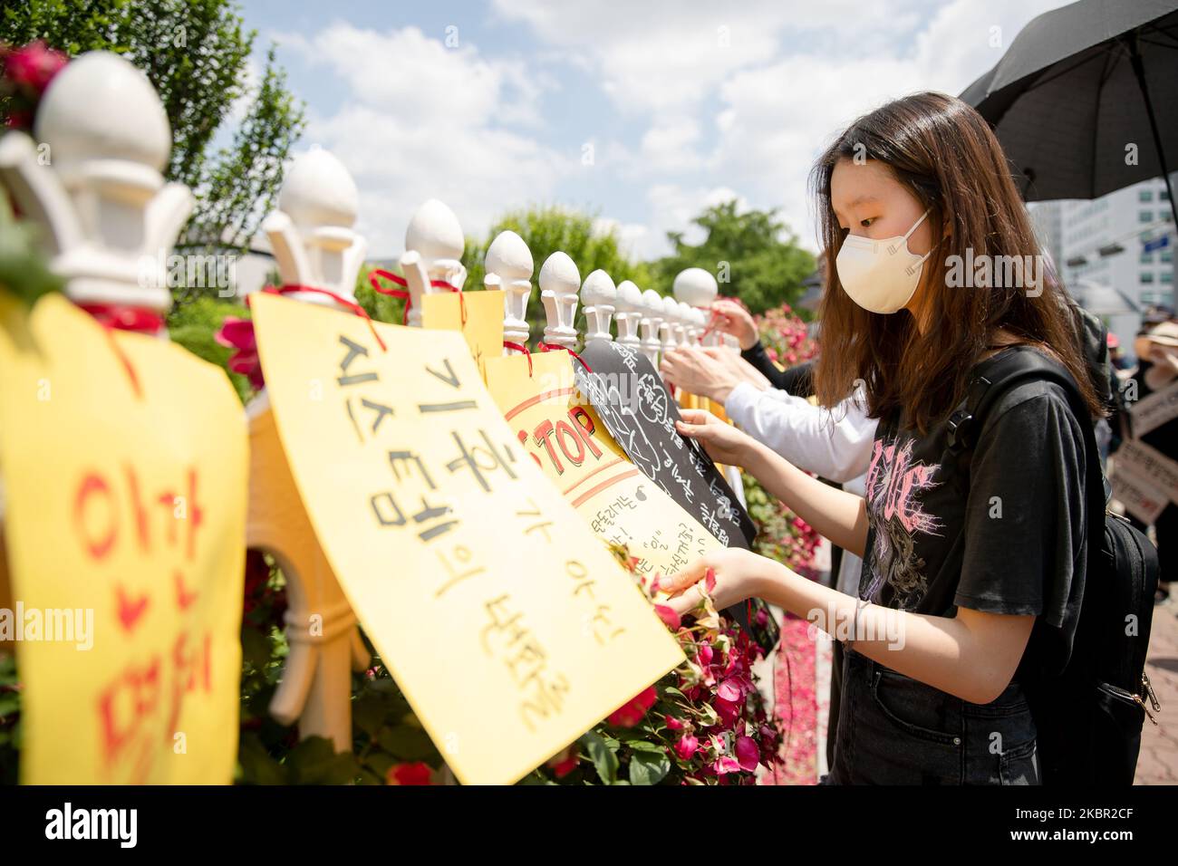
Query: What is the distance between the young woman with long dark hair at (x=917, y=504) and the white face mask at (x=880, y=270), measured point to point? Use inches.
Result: 11.2 inches
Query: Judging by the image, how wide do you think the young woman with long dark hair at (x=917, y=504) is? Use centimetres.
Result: 45.6 centimetres
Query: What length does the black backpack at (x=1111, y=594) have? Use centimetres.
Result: 51.6 centimetres
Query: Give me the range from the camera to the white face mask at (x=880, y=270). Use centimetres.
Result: 120.3 centimetres
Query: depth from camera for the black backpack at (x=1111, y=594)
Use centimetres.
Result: 115.8 centimetres
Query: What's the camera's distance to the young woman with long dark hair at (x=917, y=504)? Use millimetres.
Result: 1147 millimetres
